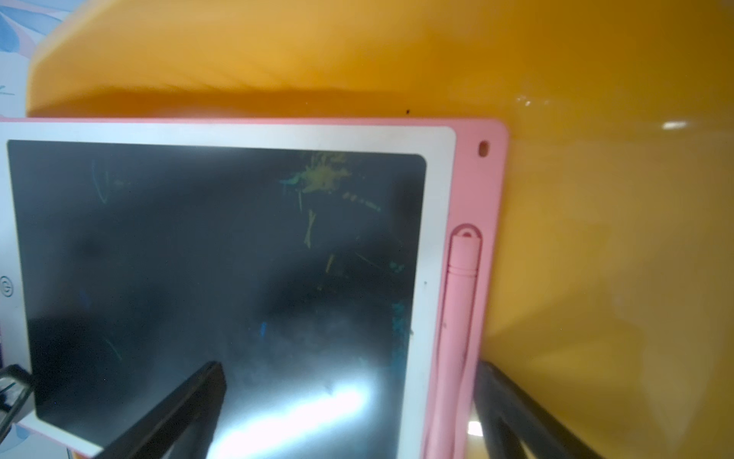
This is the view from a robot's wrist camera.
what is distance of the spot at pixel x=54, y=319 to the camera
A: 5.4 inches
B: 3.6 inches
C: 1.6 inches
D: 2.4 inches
A
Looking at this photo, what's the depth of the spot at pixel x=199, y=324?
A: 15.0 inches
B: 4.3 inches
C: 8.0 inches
B
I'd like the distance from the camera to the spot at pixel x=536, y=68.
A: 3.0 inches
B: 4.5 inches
A
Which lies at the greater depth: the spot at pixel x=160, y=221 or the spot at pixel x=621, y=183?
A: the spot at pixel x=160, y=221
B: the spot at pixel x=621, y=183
A
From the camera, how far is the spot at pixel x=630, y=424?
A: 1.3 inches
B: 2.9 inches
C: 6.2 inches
B
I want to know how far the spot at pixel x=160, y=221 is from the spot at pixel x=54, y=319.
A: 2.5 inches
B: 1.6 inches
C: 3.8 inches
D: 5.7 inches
C
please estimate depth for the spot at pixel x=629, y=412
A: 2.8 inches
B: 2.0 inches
A
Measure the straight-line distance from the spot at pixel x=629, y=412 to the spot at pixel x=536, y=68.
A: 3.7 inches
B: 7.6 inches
A
